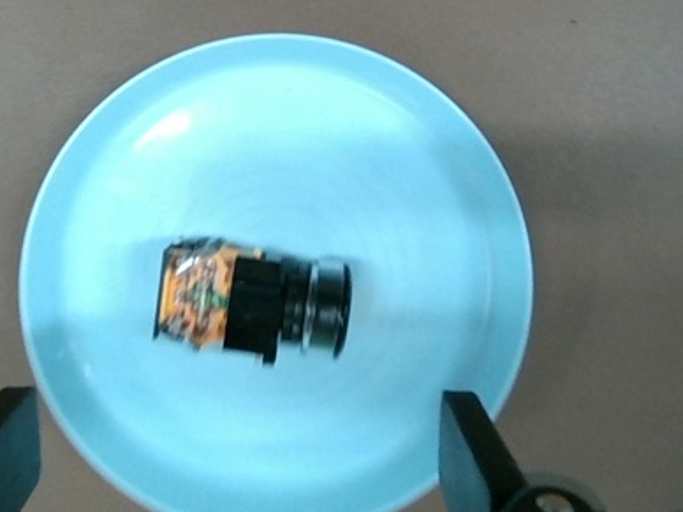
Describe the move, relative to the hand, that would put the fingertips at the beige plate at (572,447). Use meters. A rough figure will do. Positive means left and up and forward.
No beige plate in this image.
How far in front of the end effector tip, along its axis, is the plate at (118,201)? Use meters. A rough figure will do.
0.09
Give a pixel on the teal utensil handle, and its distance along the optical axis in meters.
No teal utensil handle in this image.
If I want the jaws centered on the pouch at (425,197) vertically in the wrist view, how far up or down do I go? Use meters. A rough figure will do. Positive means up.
Can't see any pouch.
